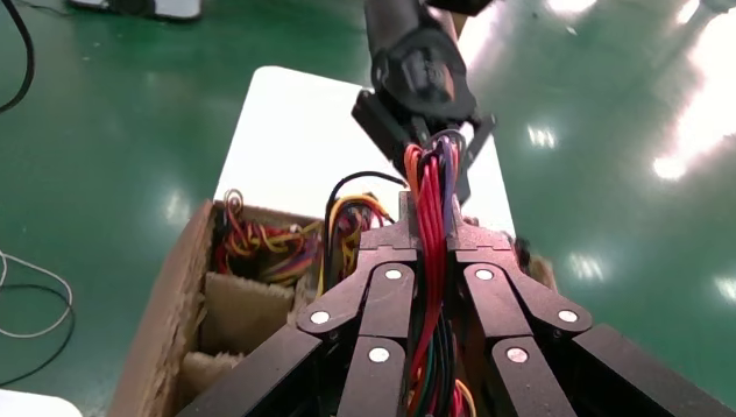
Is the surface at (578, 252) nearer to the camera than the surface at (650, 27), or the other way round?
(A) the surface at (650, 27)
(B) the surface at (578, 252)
B
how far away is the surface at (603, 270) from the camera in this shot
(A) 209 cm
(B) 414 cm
A
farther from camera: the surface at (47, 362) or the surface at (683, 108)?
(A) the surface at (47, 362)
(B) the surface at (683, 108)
B
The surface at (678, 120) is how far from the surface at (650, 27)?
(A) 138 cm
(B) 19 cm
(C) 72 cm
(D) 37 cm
A
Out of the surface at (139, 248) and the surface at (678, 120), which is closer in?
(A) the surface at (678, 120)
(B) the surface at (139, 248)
B
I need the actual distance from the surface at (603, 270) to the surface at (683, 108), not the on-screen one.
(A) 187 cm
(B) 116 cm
A
